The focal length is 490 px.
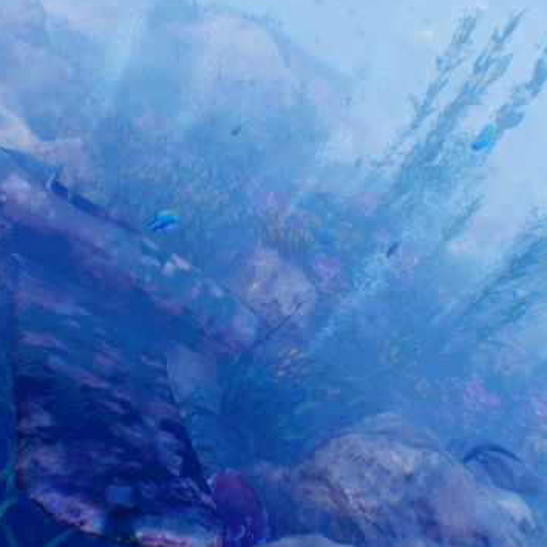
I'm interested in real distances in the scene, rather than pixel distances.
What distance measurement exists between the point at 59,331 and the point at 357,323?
844 centimetres

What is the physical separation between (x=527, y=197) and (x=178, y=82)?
77.9 ft

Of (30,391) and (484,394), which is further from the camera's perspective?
(484,394)

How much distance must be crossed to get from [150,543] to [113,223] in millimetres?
6278

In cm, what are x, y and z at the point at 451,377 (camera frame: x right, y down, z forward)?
(483, 294, 1409)

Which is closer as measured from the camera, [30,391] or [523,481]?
[30,391]

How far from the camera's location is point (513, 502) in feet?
36.4

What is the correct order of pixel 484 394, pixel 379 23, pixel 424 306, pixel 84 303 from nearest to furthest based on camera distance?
pixel 84 303 < pixel 484 394 < pixel 424 306 < pixel 379 23

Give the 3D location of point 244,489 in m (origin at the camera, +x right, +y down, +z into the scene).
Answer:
(-0.41, 2.98, 6.57)

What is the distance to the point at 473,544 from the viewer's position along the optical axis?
280 inches

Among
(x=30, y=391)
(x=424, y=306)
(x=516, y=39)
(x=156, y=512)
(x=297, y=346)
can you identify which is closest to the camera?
(x=156, y=512)

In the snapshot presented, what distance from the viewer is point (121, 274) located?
866cm

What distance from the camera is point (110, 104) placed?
54.3 feet

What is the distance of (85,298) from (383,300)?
29.1 ft

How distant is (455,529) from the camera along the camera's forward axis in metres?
7.18

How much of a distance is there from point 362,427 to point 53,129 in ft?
37.2

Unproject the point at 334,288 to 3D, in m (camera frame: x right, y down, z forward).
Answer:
(1.51, 0.44, 13.15)

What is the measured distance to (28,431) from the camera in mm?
4158

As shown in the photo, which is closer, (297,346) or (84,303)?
(84,303)

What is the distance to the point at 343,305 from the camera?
546 inches

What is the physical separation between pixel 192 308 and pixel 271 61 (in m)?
17.3

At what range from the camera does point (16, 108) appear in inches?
466

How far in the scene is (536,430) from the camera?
42.6 ft
